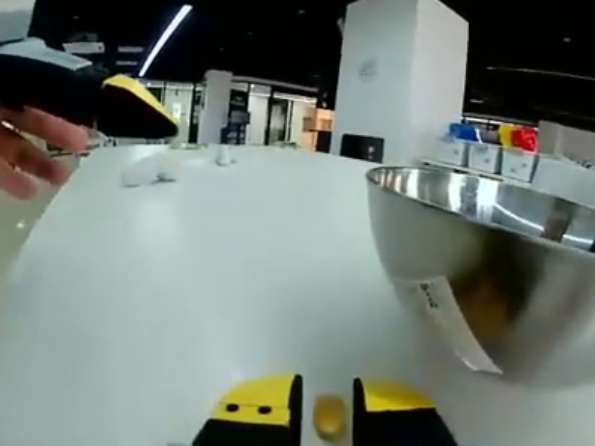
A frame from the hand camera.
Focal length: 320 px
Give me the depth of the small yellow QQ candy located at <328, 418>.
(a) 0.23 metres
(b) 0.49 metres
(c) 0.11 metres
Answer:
(c) 0.11 metres
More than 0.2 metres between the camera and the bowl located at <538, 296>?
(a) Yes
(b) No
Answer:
(b) No
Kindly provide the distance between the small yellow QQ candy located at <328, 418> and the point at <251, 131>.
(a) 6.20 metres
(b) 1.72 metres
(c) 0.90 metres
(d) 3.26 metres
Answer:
(a) 6.20 metres
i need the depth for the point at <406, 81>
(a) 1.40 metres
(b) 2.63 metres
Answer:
(b) 2.63 metres
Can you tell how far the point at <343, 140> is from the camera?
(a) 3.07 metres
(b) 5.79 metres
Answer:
(a) 3.07 metres
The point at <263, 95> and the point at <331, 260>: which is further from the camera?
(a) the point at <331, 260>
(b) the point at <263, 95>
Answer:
(b) the point at <263, 95>
